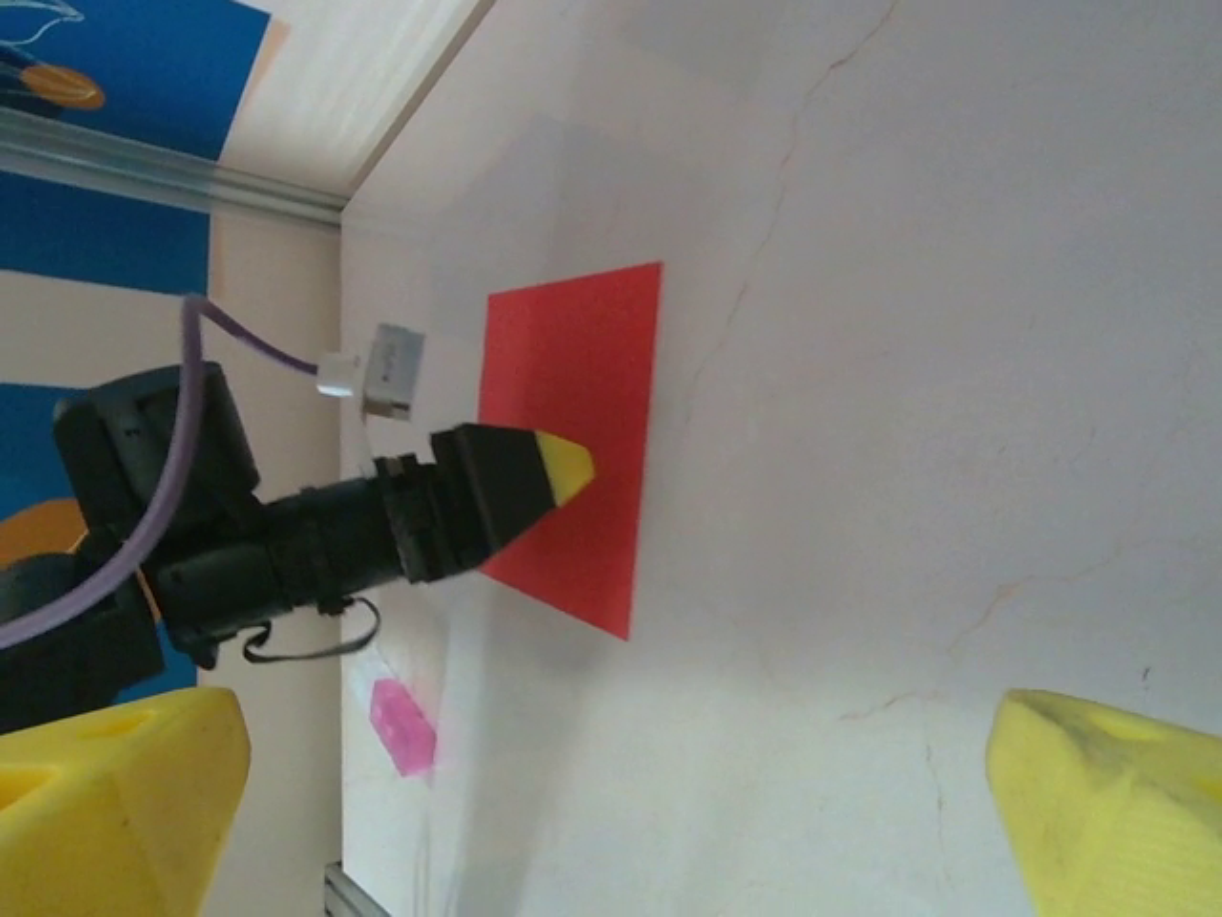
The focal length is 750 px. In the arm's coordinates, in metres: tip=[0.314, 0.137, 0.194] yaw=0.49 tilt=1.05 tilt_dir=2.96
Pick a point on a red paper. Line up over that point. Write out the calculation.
Red paper: pixel (569, 342)
Where the gripper would land: (1161, 627)
Gap right in the picture ≈ -0.291 m
Gap up in the picture ≈ 0.139 m
Picture right, in the arm's axes = (cos(yaw), sin(yaw)) = (cos(0.49), sin(0.49)) = (0.882, 0.471)
Picture up, in the arm's axes = (-sin(yaw), cos(yaw)) = (-0.471, 0.882)
Move = gap right · picture right + gap up · picture up = -0.291 · (0.882, 0.471) + 0.139 · (-0.471, 0.882) = (-0.322, -0.014) m
Target = tip + move = (0.314, 0.137) + (-0.322, -0.014) = (-0.008, 0.123) m
Distance to move = √((-0.322)² + (-0.014)²) = 0.322 m
Lined up to begin with (within 0.02 m)? 0.322 ≥ 0.02, so no
